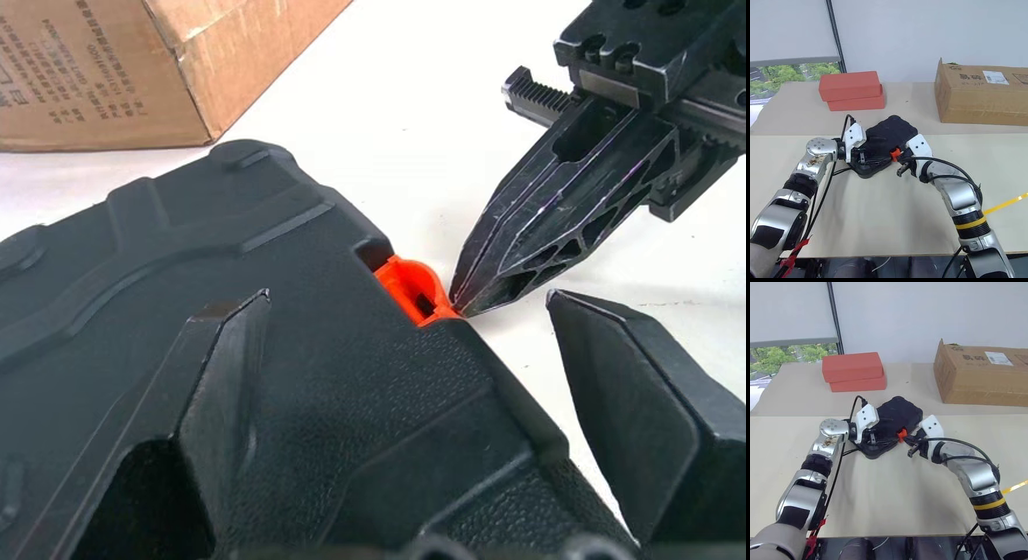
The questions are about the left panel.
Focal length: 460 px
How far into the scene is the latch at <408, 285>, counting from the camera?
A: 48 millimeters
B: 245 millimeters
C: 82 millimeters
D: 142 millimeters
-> D
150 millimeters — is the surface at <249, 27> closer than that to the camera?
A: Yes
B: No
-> B
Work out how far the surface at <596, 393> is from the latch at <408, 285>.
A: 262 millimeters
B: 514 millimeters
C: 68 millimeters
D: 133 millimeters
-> C
